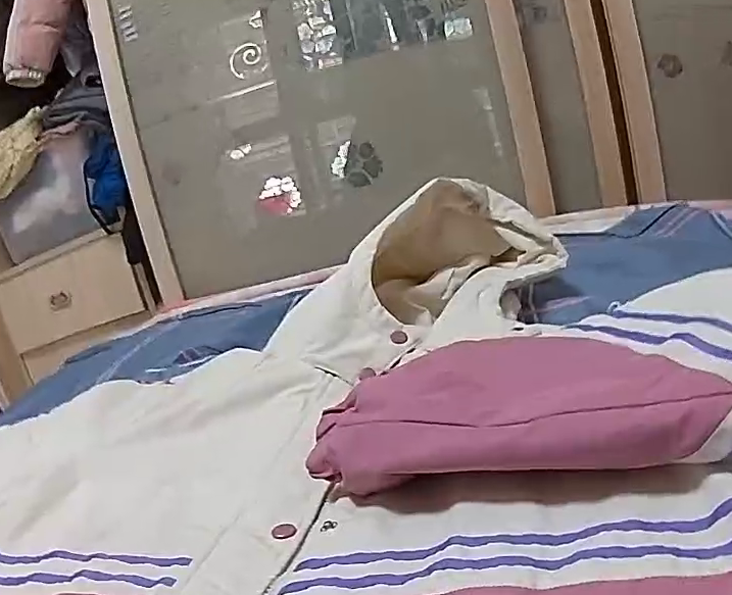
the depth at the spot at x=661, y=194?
Roughly 113.6 cm.
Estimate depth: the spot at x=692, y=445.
Roughly 25.6 cm.
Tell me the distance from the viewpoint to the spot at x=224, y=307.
Roughly 109.4 cm.
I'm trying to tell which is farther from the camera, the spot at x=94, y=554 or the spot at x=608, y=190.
The spot at x=608, y=190.
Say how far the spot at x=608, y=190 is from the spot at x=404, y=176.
Roughly 40.0 cm.
